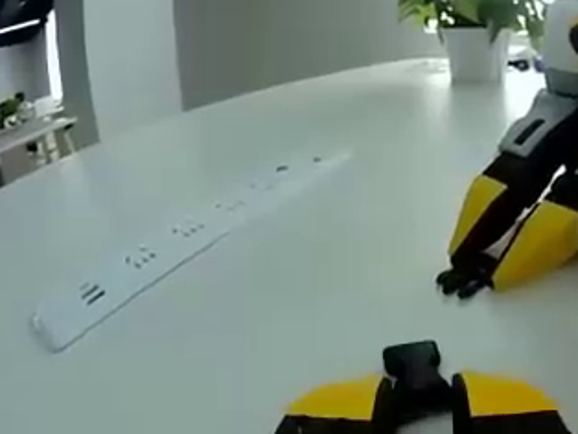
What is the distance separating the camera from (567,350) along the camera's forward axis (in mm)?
116

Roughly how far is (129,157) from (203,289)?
0.411m

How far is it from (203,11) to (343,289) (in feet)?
11.047

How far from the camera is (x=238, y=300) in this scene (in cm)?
19.7

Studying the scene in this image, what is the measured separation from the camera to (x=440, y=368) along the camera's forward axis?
13.0cm

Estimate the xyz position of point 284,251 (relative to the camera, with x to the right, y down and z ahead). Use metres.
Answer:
(-0.003, 0.020, 0.232)

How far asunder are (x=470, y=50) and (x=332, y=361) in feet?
2.600

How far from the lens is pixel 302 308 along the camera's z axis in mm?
182

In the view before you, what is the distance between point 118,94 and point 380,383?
8.213ft

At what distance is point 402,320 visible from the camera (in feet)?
0.522

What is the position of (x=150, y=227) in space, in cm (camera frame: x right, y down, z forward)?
(-11.4, 0.9, 30.2)

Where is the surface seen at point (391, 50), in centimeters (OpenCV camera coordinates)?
(59.2, -104.1, 222.4)

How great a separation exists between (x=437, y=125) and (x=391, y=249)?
286 millimetres

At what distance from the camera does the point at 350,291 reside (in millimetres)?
186

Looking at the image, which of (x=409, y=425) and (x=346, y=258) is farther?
(x=346, y=258)

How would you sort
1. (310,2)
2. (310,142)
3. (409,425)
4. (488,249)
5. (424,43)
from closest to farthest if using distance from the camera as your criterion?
(409,425) → (488,249) → (310,142) → (424,43) → (310,2)

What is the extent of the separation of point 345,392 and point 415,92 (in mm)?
687

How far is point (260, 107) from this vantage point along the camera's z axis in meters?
0.747

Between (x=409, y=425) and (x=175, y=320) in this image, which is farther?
(x=175, y=320)

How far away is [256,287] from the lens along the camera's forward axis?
203mm

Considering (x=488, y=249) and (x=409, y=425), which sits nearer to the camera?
(x=409, y=425)

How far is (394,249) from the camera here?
0.697 feet

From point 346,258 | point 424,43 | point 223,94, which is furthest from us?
point 223,94
